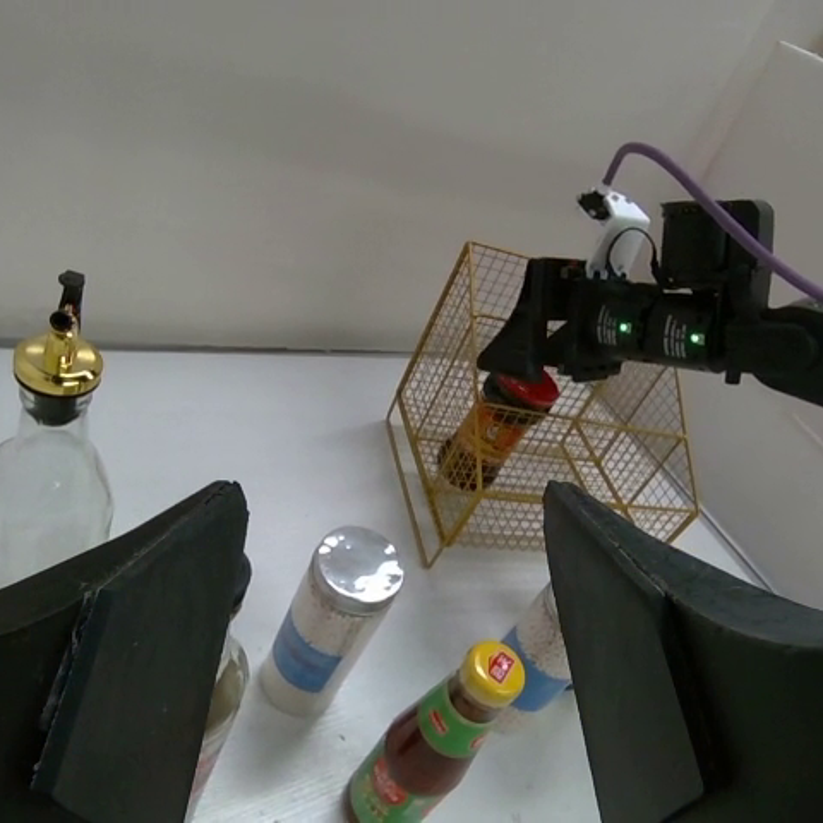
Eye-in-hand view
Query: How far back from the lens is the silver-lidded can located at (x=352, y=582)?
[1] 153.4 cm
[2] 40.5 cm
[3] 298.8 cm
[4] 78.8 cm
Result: 2
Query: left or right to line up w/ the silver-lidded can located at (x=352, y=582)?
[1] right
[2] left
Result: 2
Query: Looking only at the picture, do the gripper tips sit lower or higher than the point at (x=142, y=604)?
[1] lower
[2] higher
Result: 2
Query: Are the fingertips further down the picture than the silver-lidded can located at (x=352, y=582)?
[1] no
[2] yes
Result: 1
